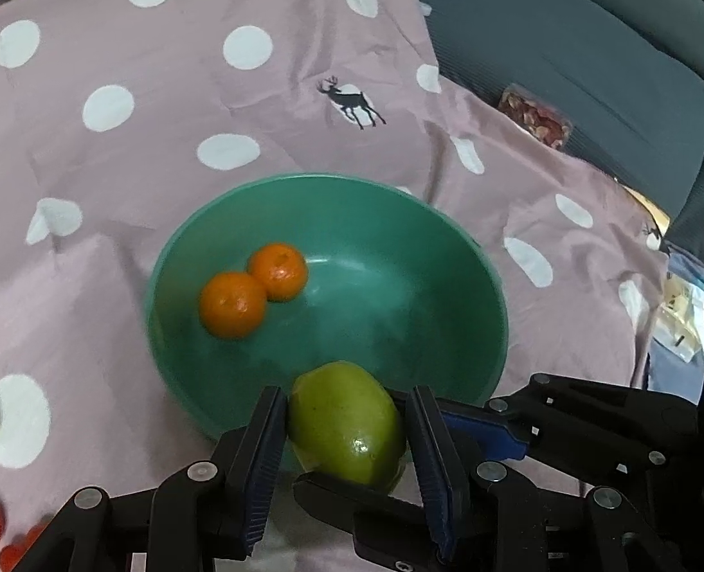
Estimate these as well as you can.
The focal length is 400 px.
### Tell me which of the green mango located at [346, 423] and the green bowl located at [481, 319] is more distant from the lens.
the green bowl

### What's the camera depth reading for the spot at pixel [492, 383]?
19.3 cm

### How far into the scene is the spot at pixel [589, 122], counting from the camera?
52.6 cm

### What's the z-distance of the spot at pixel [537, 251] from the camera?
41.3 cm

### how far is the green mango located at [346, 423] from the green bowl located at [481, 319] in real life
16.0 cm

### Which one is closer up, the spot at pixel [42, 430] or the spot at pixel [146, 31]?
the spot at pixel [42, 430]

